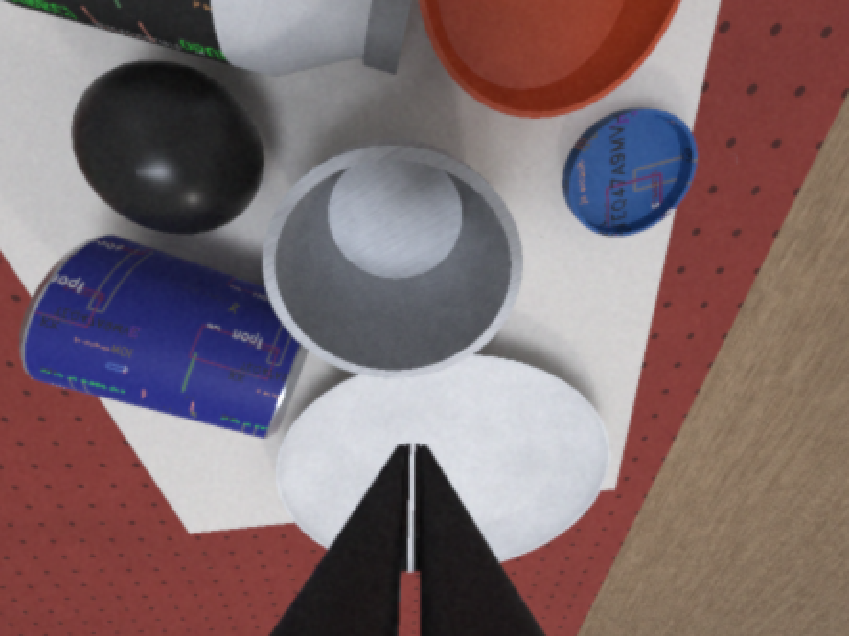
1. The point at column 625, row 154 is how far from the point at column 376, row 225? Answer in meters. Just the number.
0.132
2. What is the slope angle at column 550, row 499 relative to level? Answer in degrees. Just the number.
23
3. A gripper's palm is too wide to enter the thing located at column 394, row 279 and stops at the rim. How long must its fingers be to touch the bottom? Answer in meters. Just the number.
0.069
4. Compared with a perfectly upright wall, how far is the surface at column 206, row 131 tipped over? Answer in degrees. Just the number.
40
